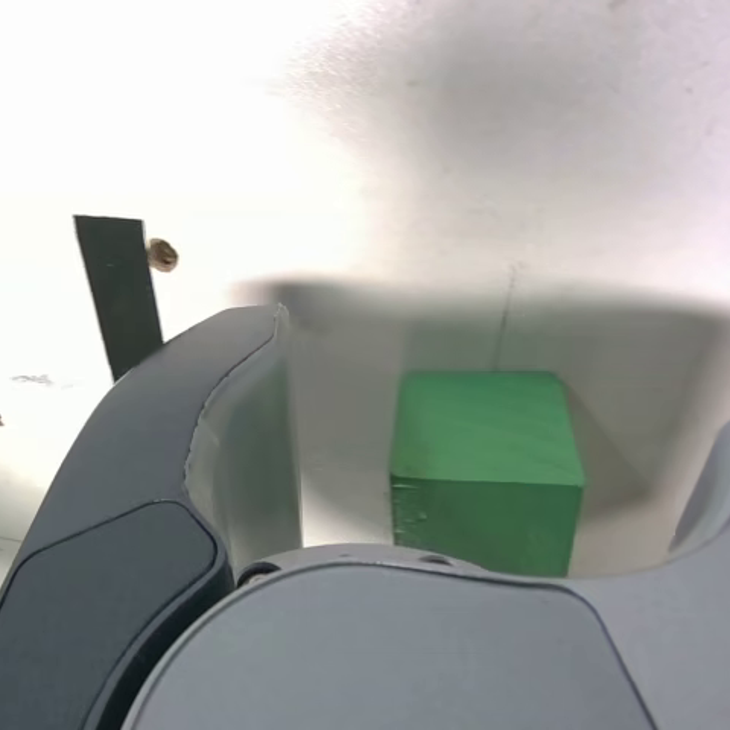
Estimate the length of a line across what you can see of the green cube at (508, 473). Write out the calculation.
Real size ≈ 4.0 cm
Edge pixels: (390, 473), (584, 473)
Size in the image = 584 - 390 = 194 px
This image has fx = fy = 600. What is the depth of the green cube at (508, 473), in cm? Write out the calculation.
Distance from the camera = focal length × real size / size in the image = 600 × 4.0 / 194 = 12.4 cm
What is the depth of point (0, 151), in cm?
14.9
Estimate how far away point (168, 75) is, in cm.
12.9
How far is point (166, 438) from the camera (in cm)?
8.3
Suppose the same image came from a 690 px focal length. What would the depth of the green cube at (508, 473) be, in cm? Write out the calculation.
Distance from the camera = focal length × real size / size in the image = 690 × 4.0 / 194 = 14.2 cm
